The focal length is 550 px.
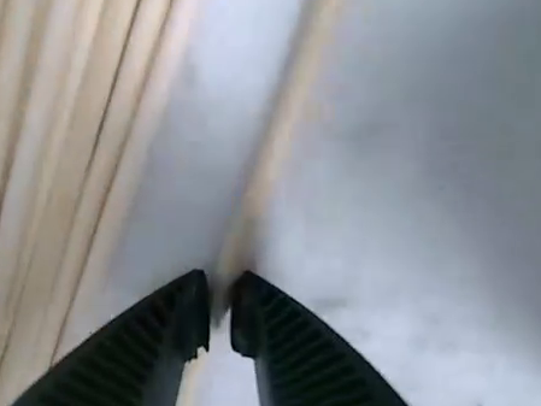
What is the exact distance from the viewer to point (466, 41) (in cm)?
11.7

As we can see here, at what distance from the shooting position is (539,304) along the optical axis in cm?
13.1

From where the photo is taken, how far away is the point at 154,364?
0.100m

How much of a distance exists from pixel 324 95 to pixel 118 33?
0.047 m

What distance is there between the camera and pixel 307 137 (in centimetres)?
12.4

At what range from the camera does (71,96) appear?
11.9cm

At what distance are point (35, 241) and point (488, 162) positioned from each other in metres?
0.105

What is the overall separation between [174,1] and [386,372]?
102mm

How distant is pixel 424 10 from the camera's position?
0.116 m

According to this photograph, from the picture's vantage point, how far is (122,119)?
12.2cm

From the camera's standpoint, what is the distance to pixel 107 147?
12.4 cm

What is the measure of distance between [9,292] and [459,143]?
0.370ft

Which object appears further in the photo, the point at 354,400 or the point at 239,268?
the point at 239,268

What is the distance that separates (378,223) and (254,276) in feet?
0.103

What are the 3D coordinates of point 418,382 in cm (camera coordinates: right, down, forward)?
(3.7, 4.5, 14.1)

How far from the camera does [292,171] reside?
0.416 feet

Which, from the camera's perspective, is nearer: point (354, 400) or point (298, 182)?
point (354, 400)

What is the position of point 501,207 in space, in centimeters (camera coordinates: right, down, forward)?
(5.0, 0.1, 12.4)

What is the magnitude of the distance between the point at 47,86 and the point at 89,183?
2.4 centimetres

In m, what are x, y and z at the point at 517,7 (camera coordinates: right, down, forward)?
(0.049, -0.039, 0.115)
